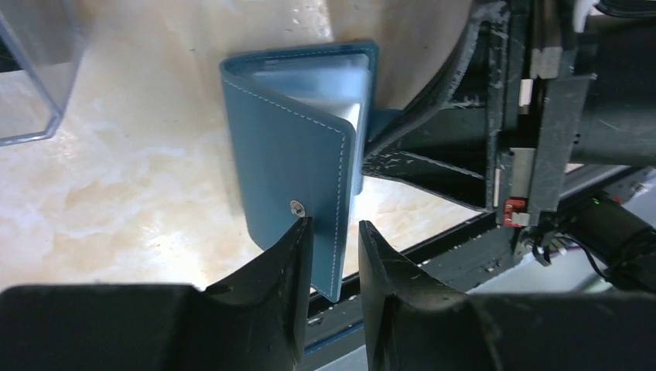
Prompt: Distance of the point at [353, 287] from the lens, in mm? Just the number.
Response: 331

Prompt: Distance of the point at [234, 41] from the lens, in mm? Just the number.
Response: 149

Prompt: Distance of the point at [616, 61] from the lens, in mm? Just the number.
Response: 108

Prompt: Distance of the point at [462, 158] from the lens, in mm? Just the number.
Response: 163

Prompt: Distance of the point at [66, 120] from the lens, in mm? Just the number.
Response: 142

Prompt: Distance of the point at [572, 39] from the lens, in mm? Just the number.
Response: 90

